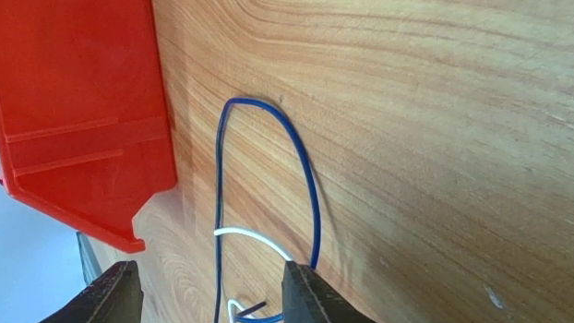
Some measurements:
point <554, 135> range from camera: 94 millimeters
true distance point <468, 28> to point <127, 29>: 192 millimeters
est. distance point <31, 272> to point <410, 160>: 769 millimeters
